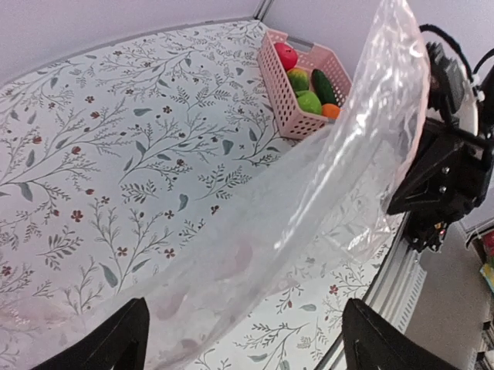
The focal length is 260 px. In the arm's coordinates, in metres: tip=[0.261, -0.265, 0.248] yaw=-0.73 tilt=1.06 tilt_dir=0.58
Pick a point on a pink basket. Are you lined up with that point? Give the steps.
Pink basket: at (297, 123)
Spot straight below the gripper: (166, 319)
Offset right in the picture ≈ 0.181 m
Offset up in the picture ≈ 0.328 m
Picture right, in the arm's axes = (cos(yaw), sin(yaw)) = (cos(-0.73), sin(-0.73)) = (0.745, -0.667)
Picture up, in the arm's axes = (-sin(yaw), cos(yaw)) = (0.667, 0.745)
Move = offset right × picture right + offset up × picture up = 0.181 × (0.745, -0.667) + 0.328 × (0.667, 0.745) = (0.354, 0.124) m
Goal = tip + move = (0.261, -0.265) + (0.354, 0.124) = (0.615, -0.141) m
Length of the move = √(0.354² + 0.124²) = 0.375 m
Lined up (within 0.02 m)? 0.375 ≥ 0.02, so no
